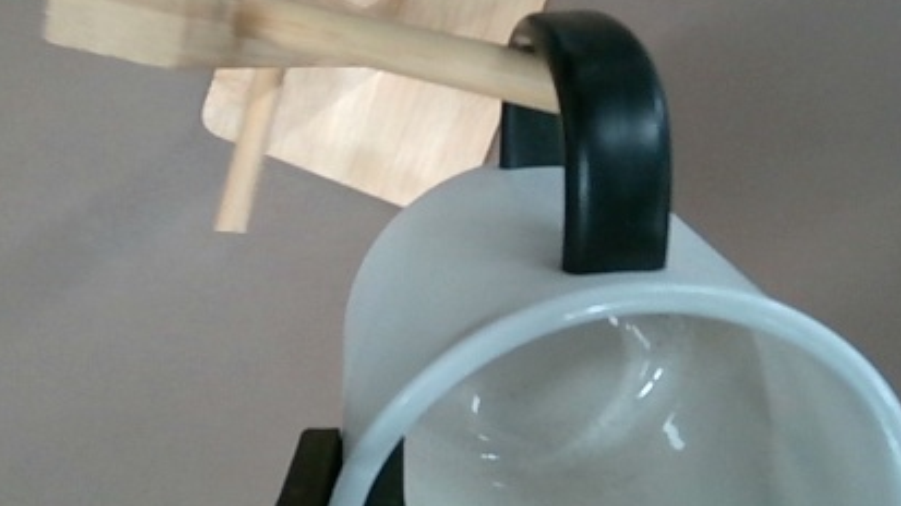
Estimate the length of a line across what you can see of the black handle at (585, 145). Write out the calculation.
Physical size ≈ 4.4 cm
Endpoints: (585, 11), (585, 273)
Size in the image = 273 - 11 = 262 px
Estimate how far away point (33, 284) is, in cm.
52.6
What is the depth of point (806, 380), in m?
0.157
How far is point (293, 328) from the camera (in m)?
0.512
